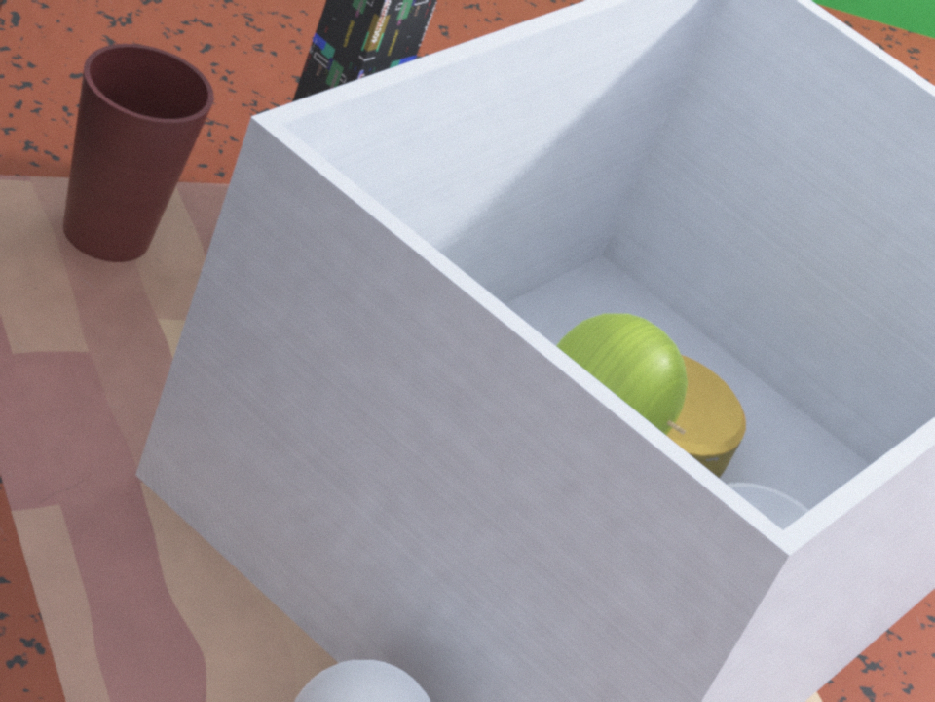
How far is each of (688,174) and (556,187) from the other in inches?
4.10

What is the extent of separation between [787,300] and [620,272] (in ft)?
0.38

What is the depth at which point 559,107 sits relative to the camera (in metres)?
1.14

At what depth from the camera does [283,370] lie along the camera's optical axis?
3.142 feet

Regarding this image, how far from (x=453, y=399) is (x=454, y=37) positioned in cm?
62.7

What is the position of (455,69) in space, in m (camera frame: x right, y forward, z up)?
(-0.006, 1.016, 0.134)

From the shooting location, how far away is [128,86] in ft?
3.80

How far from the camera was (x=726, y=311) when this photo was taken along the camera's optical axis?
1282mm

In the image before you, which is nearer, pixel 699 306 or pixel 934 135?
pixel 934 135

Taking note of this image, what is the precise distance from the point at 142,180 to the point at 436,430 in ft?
0.98

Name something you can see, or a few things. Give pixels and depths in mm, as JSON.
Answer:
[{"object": "cup", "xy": [130, 146], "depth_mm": 1110}]

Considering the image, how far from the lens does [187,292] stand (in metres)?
1.17

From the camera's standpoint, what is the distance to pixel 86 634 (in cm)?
96.2

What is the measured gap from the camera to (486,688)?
37.10 inches

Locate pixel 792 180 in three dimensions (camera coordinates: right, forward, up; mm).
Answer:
(187, 1223, 98)

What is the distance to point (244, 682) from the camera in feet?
3.19

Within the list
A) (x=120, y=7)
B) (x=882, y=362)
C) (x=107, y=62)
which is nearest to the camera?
(x=107, y=62)

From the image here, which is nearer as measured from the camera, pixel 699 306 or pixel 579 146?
pixel 579 146
